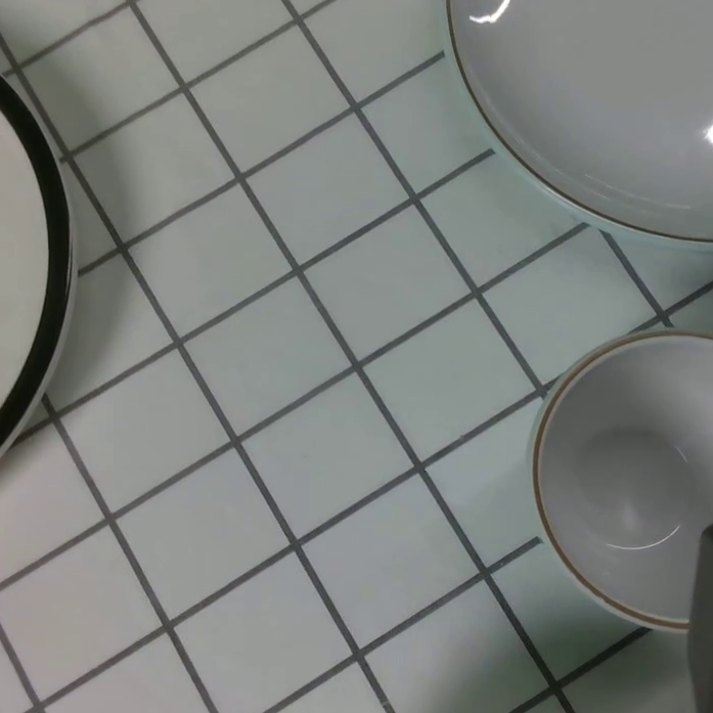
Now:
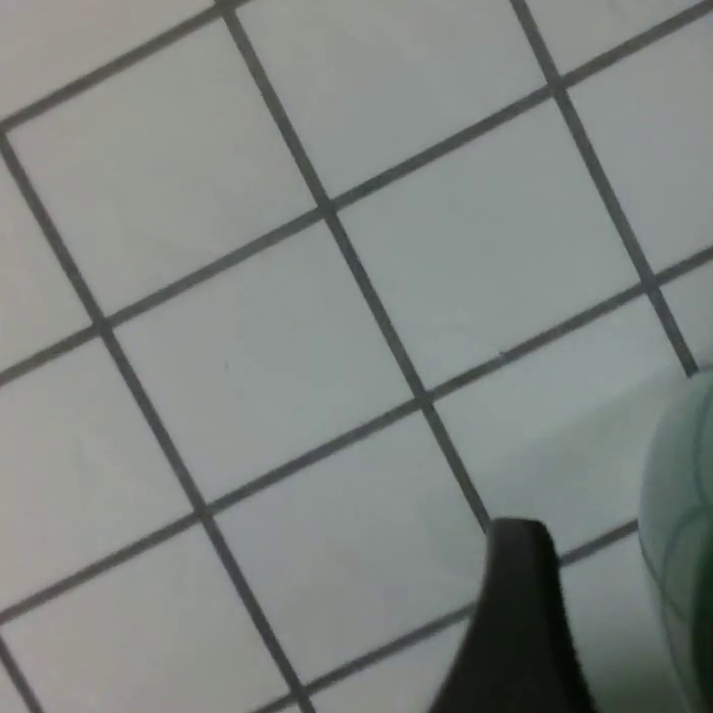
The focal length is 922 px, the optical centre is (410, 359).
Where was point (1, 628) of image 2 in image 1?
[176, 628]
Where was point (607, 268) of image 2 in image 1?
[514, 384]
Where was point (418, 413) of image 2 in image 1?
[417, 475]
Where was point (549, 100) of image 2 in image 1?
[473, 300]
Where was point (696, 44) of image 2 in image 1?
[547, 264]
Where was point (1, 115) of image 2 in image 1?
[181, 335]
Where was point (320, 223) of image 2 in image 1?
[353, 374]
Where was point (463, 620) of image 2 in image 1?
[456, 602]
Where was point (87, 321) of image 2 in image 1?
[227, 439]
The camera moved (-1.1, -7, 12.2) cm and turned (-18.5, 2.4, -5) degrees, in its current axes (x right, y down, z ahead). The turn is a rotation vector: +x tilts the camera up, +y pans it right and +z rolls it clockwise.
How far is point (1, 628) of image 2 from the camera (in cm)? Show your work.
Same point in image 1: (176, 628)
Lens distortion: small
Corrected for the turn = (176, 628) rotated by (18.5, -2.4, 5) degrees = (134, 302)
Shift in y = 302 − 628 = -326 px
Pixels from centre = 302 − 359 = -57 px
Depth = (focal length × move down − pixels from centre × move ahead) / shift = (922 × (-7) − (-57) × 12.2) / (-326) = (-6454 − (-695.4)) / (-326) = -5758.6 / (-326) = 17.7 cm
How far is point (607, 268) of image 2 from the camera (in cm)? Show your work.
Same point in image 1: (514, 384)
Lens distortion: small
Corrected for the turn = (514, 384) rotated by (18.5, -2.4, 5) degrees = (489, 87)
Shift in y = 87 − 268 = -181 px
Pixels from centre = 87 − 359 = -272 px
Depth = (focal length × move down − pixels from centre × move ahead) / shift = (922 × (-7) − (-272) × 12.2) / (-181) = (-6454 − (-3318.4)) / (-181) = -3135.6 / (-181) = 17.3 cm
